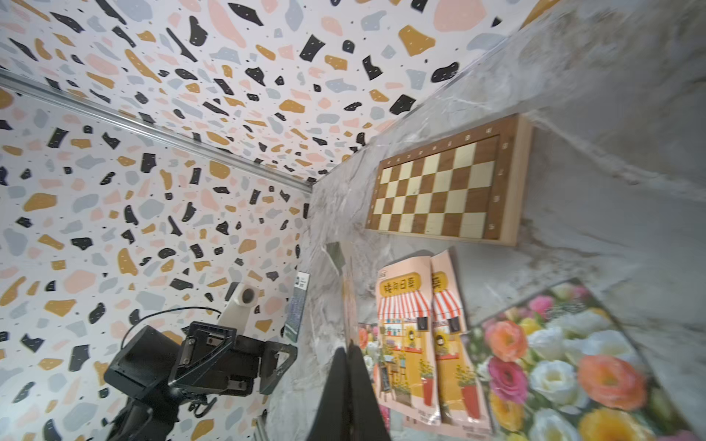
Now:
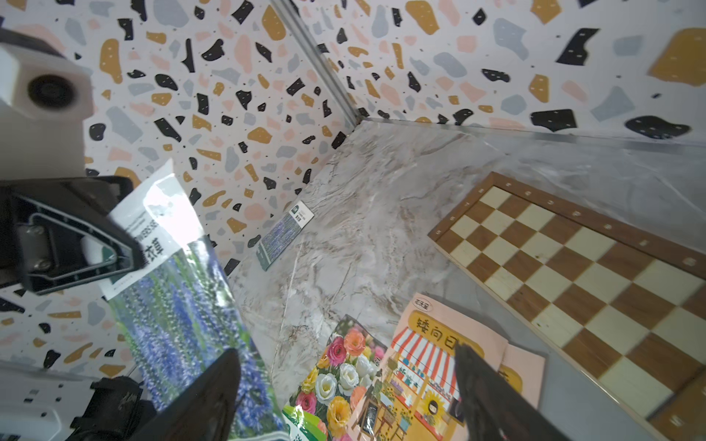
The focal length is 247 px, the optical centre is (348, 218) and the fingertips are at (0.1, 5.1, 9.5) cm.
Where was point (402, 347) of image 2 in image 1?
[383, 312]
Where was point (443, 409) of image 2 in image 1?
[415, 331]
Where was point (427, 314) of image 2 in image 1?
[386, 278]
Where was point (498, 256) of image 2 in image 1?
[398, 209]
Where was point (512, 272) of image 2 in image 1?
[407, 212]
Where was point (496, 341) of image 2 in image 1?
[423, 261]
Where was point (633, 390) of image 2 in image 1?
[472, 228]
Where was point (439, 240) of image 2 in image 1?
[371, 226]
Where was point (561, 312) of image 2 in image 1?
[434, 214]
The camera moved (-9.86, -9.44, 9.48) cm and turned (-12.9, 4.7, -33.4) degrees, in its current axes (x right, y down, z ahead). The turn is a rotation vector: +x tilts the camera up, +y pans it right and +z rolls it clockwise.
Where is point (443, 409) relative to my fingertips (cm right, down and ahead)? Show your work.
In image 1: (415, 331)
Lens distortion: small
Corrected for the turn = (415, 331) rotated by (12.9, -4.7, 33.4) degrees = (339, 282)
Parallax in y = 282 - 409 = -127 px
Pixels from centre = 282 - 218 = 64 px
Depth = (focal length · move down - pixels from centre · move ahead) / parallax = (247 · (-9.44) - 64 · 9.48) / (-127) = (-2331.68 - 606.72) / (-127) = -2938.4 / (-127) = 23.1 cm
Right of the camera ≈ 8.9 cm
Down from the camera ≈ 16.7 cm
Offset = (right, down, depth) - fingertips = (8.9, 16.7, 23.1) - (0.1, 5.1, 9.5) = (8.8, 11.6, 13.6) cm
Is that point where the fingertips would close? no
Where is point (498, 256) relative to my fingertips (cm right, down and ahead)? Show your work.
In image 1: (398, 209)
Lens distortion: small
Corrected for the turn = (398, 209) rotated by (12.9, -4.7, 33.4) degrees = (392, 180)
Parallax in x = 392 - 498 = -106 px
Pixels from centre = 392 - 348 = 44 px
Depth = (focal length · move right - pixels from centre · move ahead) / parallax = (247 · (-9.86) - 44 · 9.48) / (-106) = (-2435.42 - 417.12) / (-106) = -2852.54 / (-106) = 26.9 cm
Right of the camera ≈ 16.3 cm
Down from the camera ≈ 3.8 cm
Offset = (right, down, depth) - fingertips = (16.3, 3.8, 26.9) - (0.1, 5.1, 9.5) = (16.2, -1.3, 17.4) cm
Is that point where the fingertips would close? no
